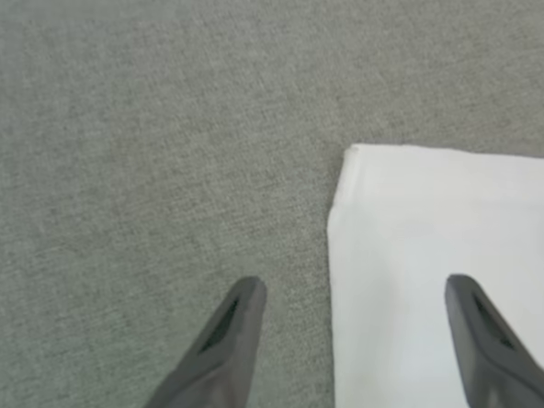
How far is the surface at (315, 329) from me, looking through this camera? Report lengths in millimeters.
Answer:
134 millimeters
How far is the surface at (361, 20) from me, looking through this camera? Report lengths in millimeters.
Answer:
184 millimeters
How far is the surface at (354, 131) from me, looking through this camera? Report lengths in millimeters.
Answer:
160 millimeters
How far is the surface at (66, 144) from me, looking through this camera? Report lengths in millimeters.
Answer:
160 millimeters
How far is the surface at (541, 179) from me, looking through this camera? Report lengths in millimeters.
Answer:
149 millimeters
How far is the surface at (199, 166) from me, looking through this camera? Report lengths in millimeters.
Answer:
155 millimeters
